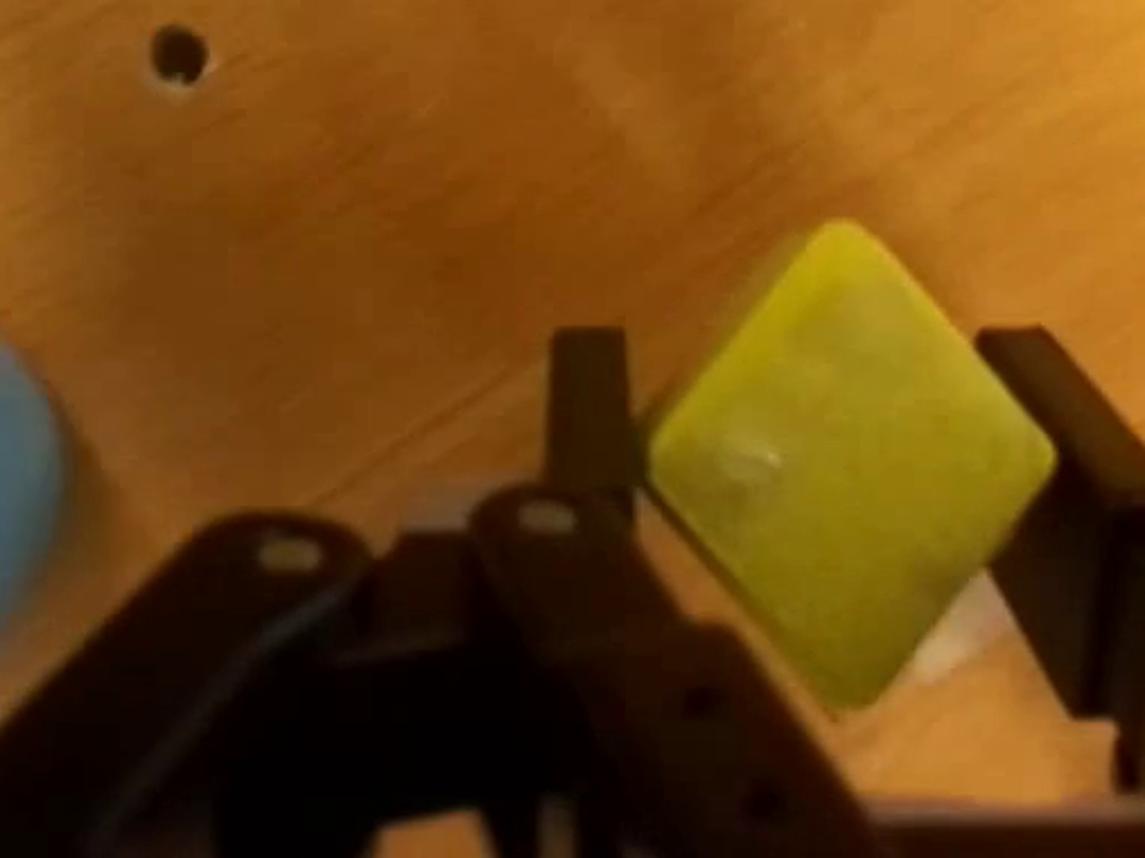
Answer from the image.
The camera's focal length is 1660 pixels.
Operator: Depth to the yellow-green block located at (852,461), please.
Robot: 15.1 cm
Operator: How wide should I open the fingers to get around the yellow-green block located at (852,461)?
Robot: 3.1 cm
